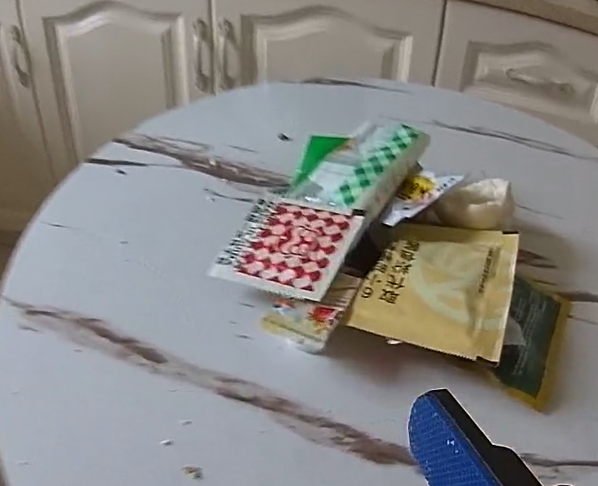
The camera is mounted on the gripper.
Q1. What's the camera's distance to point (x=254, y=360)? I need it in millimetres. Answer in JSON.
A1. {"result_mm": 217}

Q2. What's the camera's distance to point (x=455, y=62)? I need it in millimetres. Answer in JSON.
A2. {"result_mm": 790}

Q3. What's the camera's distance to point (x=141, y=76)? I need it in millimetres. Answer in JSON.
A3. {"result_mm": 861}

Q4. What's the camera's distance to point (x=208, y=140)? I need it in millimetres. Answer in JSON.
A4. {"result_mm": 369}

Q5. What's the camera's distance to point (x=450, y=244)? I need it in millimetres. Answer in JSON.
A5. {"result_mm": 251}

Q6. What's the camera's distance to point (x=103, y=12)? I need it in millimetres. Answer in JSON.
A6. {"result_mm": 785}

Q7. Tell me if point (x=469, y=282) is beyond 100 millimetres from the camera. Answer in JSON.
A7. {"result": true}

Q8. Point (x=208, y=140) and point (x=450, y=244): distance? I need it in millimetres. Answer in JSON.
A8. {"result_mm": 201}

